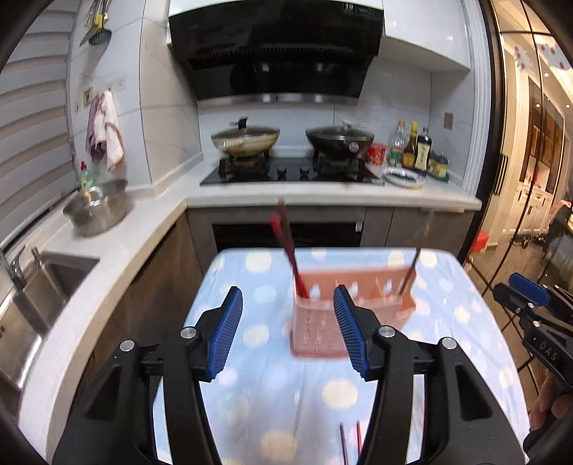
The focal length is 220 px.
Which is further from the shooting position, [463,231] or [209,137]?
[209,137]

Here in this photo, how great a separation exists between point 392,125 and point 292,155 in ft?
2.135

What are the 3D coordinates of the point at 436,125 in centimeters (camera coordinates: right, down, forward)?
(92.8, -66.3, 101.6)

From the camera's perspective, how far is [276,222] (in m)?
0.251

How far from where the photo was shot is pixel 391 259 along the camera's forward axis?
50.7cm

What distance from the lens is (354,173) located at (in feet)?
3.046

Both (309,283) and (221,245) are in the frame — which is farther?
(221,245)

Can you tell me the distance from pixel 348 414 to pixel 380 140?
1.342m

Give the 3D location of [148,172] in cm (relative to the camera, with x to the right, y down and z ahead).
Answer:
(-51.9, -22.4, 69.0)

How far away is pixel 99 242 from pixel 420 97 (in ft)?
5.724

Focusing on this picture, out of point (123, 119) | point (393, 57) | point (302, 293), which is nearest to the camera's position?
point (302, 293)

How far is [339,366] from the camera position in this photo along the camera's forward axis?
0.299 metres

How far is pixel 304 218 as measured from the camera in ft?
2.628

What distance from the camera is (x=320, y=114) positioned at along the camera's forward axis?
1.109 metres

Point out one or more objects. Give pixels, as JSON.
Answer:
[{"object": "pink utensil basket", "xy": [353, 286]}]

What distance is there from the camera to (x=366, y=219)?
2.660ft

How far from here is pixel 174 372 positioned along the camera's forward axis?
0.175 ft

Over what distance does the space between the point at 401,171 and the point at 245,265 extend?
860mm
